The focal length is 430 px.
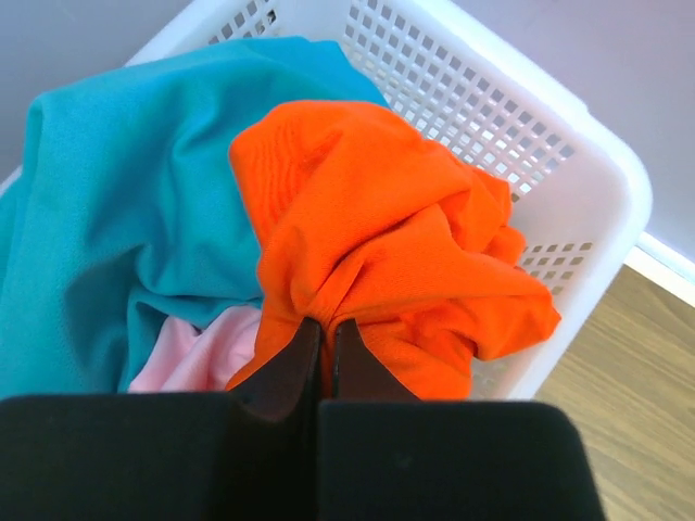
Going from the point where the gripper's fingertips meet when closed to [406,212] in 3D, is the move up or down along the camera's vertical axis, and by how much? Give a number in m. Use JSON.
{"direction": "up", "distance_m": 0.037}

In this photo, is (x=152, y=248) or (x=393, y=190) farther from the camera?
(x=152, y=248)

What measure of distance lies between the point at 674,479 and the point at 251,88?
380 mm

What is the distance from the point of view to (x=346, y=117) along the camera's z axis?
147 mm

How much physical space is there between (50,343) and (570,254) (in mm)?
247

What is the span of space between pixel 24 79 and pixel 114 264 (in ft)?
0.499

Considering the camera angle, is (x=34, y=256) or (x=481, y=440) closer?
(x=481, y=440)

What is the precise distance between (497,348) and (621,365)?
0.686ft

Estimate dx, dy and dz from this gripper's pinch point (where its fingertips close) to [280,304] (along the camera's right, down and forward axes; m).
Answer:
(-0.017, -0.006, -0.009)

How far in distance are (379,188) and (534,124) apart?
154mm

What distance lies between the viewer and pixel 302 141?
0.145m

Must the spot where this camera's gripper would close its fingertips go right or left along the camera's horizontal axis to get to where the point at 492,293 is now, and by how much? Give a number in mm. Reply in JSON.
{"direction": "right", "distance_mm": 56}

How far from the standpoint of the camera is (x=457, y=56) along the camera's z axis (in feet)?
0.800

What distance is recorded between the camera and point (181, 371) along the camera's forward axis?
0.160 metres

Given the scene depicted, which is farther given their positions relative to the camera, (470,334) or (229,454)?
(470,334)

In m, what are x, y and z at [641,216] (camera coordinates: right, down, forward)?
(0.153, -0.026, 0.221)

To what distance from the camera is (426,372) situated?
145 mm

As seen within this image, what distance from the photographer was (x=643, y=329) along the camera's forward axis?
31.9 centimetres

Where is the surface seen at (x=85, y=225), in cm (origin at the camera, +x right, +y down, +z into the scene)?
(-9.5, -1.4, 15.0)

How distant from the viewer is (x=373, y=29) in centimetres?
26.5

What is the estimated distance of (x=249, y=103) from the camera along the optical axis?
0.186m

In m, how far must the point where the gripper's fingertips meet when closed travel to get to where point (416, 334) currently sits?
0.031

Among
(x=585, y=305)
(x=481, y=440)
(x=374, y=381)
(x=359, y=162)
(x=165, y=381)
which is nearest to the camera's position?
(x=481, y=440)

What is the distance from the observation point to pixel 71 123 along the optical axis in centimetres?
15.7

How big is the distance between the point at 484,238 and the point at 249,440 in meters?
0.147

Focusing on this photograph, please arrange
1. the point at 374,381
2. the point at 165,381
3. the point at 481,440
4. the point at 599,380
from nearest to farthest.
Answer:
1. the point at 481,440
2. the point at 374,381
3. the point at 165,381
4. the point at 599,380

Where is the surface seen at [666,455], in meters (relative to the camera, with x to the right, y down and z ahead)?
(0.230, 0.138, 0.306)
